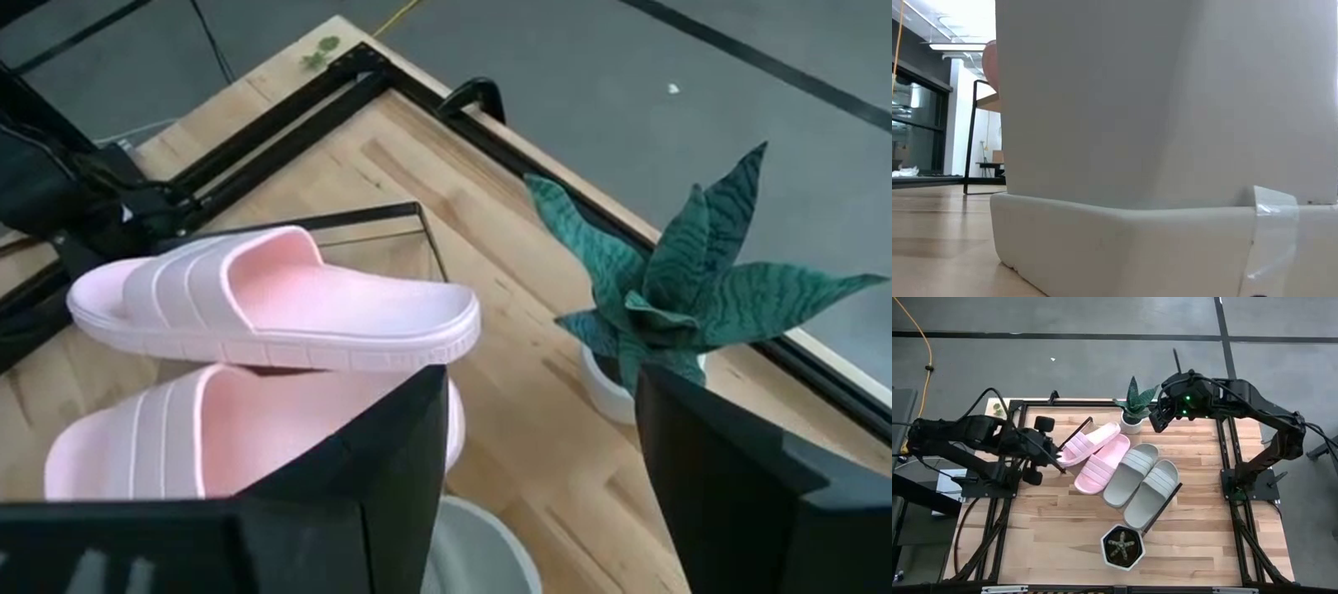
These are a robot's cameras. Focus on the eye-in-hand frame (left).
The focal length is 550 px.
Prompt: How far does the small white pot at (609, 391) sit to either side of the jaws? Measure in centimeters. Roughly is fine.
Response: 7 centimeters to the right

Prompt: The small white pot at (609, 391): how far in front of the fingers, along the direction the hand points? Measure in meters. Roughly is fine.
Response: 0.27 meters

